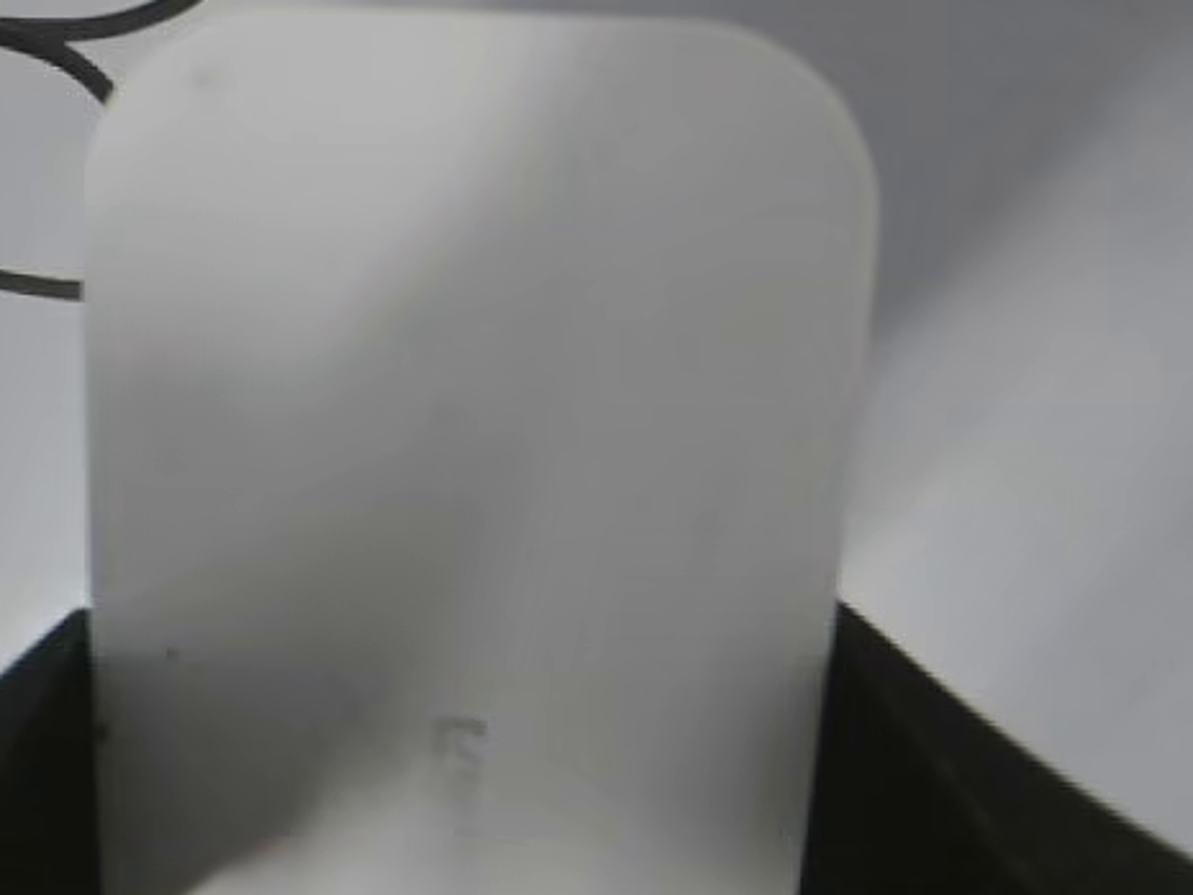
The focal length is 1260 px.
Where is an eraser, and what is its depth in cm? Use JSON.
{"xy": [483, 362], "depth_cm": 10.0}
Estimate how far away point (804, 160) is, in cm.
9.8
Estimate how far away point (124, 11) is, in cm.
18.7
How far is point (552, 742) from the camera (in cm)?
10.6
